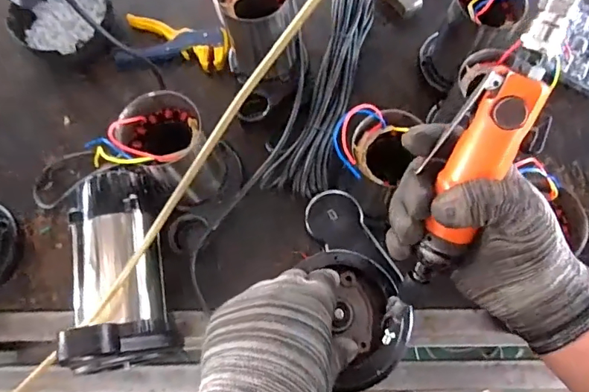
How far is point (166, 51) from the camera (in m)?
0.73
